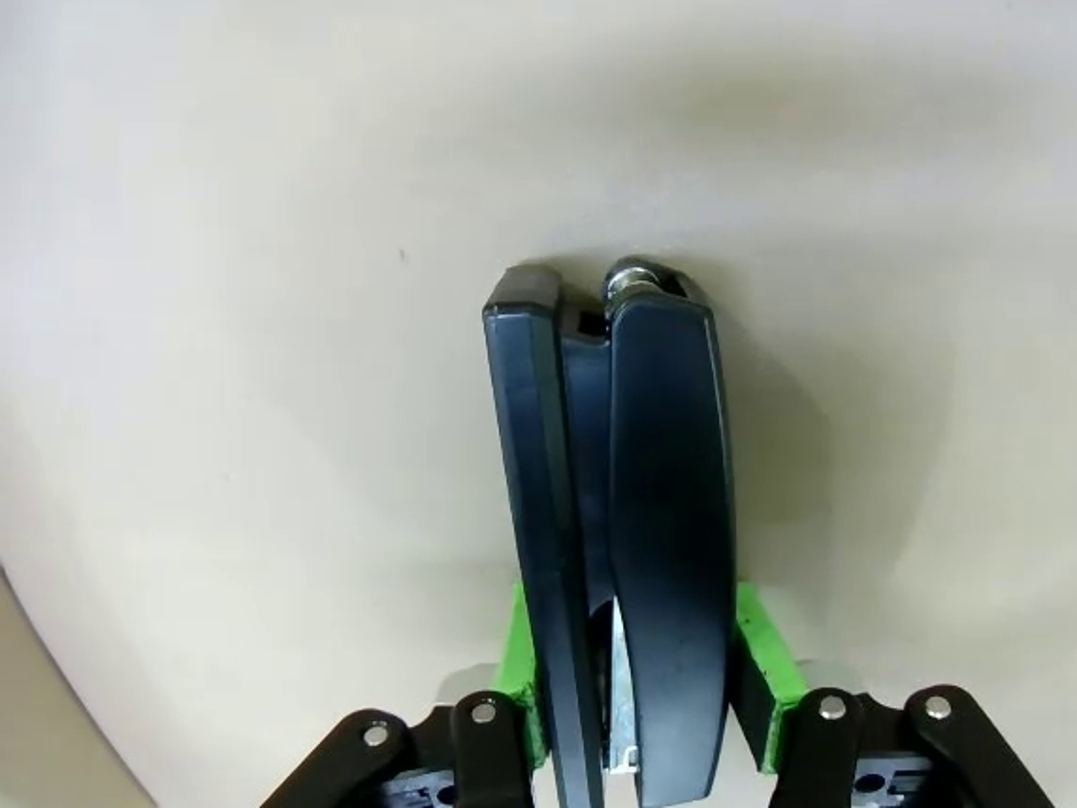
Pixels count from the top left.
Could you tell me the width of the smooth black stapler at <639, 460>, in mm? 35 mm.
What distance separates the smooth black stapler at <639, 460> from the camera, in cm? 10.3 cm.
